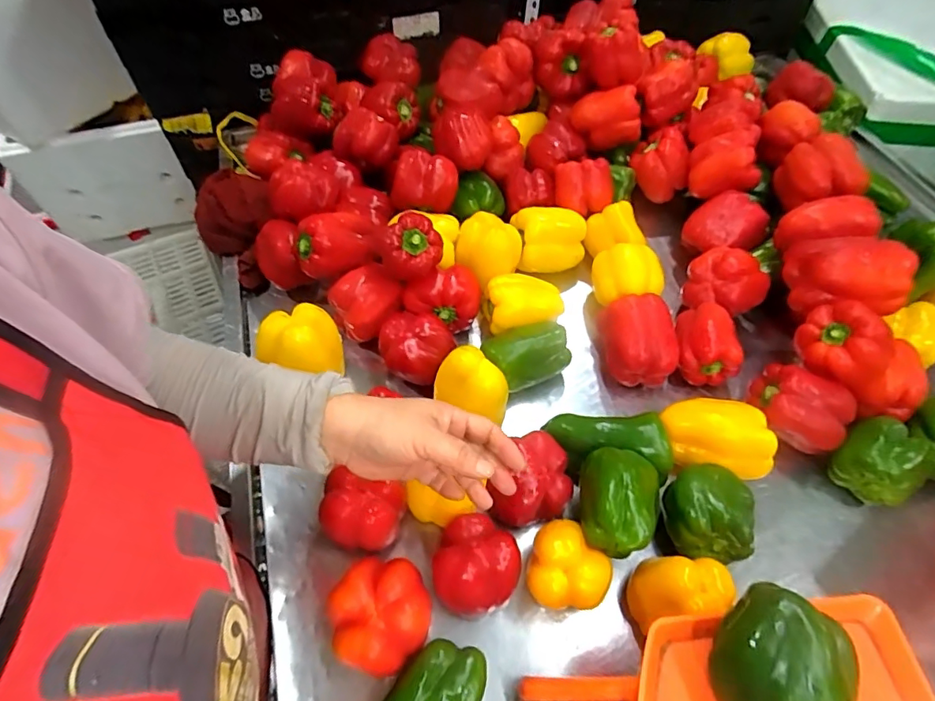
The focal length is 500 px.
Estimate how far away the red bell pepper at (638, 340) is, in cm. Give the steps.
Opposite edges: (636, 294), (636, 387)
Physical span ≈ 11.1 cm
Apparent span = 387 − 294 = 93 px
Distance = focal length × physical span / apparent span = 500 × 11.1 / 93 = 59.7 cm
